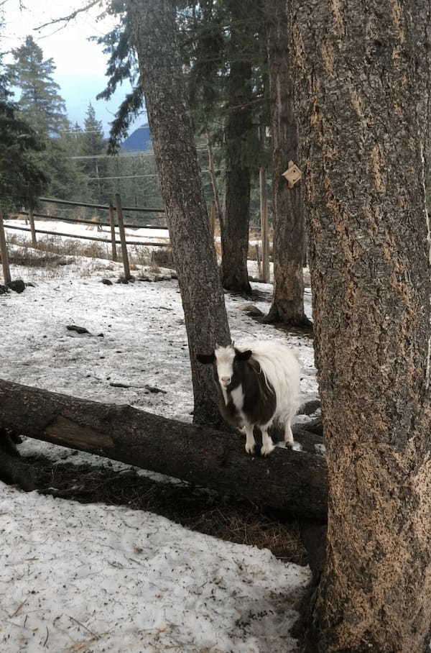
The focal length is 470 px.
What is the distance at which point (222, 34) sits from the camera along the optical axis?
33.1 ft

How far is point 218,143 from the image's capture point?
13195mm

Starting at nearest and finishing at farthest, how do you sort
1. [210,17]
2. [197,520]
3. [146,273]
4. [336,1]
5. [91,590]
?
[336,1] < [91,590] < [197,520] < [210,17] < [146,273]

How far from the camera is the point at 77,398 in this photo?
466 centimetres

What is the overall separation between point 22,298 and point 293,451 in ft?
26.7

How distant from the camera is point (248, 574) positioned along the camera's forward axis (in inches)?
135

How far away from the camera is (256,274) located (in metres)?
19.3

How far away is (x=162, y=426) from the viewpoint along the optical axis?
4336 mm

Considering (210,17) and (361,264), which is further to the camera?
(210,17)

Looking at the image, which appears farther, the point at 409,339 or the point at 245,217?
the point at 245,217

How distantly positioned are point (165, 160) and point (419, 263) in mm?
3132

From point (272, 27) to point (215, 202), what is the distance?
7.62 m

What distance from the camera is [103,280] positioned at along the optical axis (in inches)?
496

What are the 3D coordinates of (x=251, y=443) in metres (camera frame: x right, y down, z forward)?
(0.32, 1.04, 4.15)

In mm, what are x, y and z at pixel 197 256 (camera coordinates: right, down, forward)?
(-177, -703, 4672)

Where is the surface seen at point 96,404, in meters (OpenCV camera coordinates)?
(-1.16, 0.76, 4.53)

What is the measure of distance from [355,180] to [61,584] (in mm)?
3056

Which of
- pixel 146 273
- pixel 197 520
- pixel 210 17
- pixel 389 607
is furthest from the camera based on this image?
pixel 146 273

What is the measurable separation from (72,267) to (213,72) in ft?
22.4

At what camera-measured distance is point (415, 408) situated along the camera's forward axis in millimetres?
2168

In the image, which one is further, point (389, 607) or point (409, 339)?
point (389, 607)

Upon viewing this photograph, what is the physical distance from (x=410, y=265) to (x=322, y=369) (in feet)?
2.18

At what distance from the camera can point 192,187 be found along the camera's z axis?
459 cm
